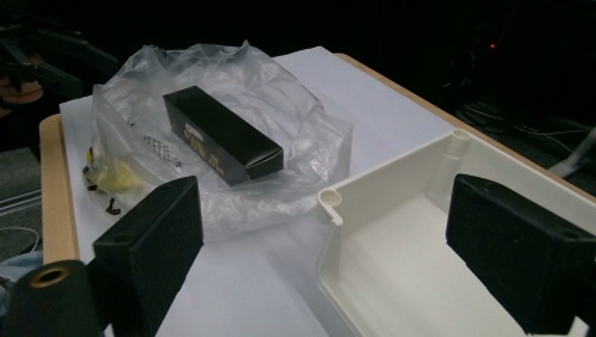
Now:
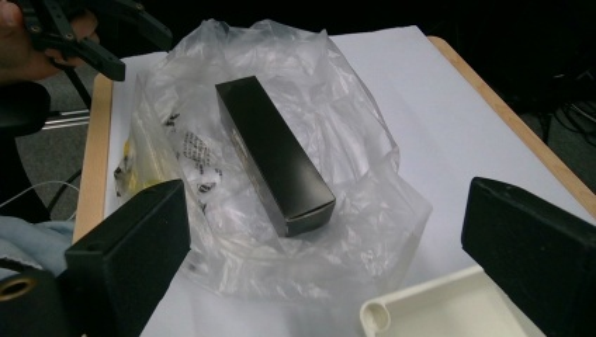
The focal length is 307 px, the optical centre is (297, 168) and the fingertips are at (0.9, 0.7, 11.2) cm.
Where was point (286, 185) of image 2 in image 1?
[241, 145]
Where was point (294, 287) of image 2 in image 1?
[263, 207]
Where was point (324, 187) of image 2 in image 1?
[271, 142]
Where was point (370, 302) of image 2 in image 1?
[323, 191]
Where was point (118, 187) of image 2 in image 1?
[90, 182]
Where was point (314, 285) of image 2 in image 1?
[278, 201]
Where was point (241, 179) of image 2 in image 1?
[200, 165]
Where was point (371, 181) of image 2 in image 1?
[307, 129]
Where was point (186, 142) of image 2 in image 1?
[145, 143]
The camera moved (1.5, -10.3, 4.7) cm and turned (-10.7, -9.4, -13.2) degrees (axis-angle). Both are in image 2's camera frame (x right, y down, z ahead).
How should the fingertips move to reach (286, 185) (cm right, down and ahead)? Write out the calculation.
Same point in image 1: (241, 145)
Lens distortion: small
With the camera's turn undone = (241, 145) rotated by (10.7, 9.4, 13.2) degrees = (304, 80)
Shift in y = 80 − 185 = -105 px
Pixels from centre = 80 − 168 = -88 px
Depth = (focal length × move down − pixels from centre × move ahead) ÷ shift = (307 × (-10.3) − (-88) × 4.7) ÷ (-105) = (-3162.1 − (-413.6)) ÷ (-105) = -2748.5 ÷ (-105) = 26.2 cm
Right of the camera = (x − centre x) × depth ÷ focal length = (286 − 297) × 26.2 ÷ 307 = -0.9 cm
Down from the camera = (y − centre y) × depth ÷ focal length = (185 − 168) × 26.2 ÷ 307 = 1.5 cm
From the fingertips = (right, down, depth) − fingertips = (-0.9, 1.5, 26.2) − (0.9, 0.7, 11.2) = (-1.8, 0.8, 15.0) cm
Between the fingers? no
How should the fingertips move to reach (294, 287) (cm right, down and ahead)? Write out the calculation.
Same point in image 1: (263, 207)
Lens distortion: small
With the camera's turn undone = (263, 207) rotated by (10.7, 9.4, 13.2) degrees = (312, 147)
Shift in y = 147 − 287 = -140 px
Pixels from centre = 147 − 168 = -21 px
Depth = (focal length × move down − pixels from centre × move ahead) ÷ shift = (307 × (-10.3) − (-21) × 4.7) ÷ (-140) = (-3162.1 − (-98.7)) ÷ (-140) = -3063.4 ÷ (-140) = 21.9 cm
Right of the camera = (x − centre x) × depth ÷ focal length = (294 − 297) × 21.9 ÷ 307 = -0.2 cm
Down from the camera = (y − centre y) × depth ÷ focal length = (287 − 168) × 21.9 ÷ 307 = 8.5 cm
From the fingertips = (right, down, depth) − fingertips = (-0.2, 8.5, 21.9) − (0.9, 0.7, 11.2) = (-1.1, 7.8, 10.7) cm
Between the fingers? no
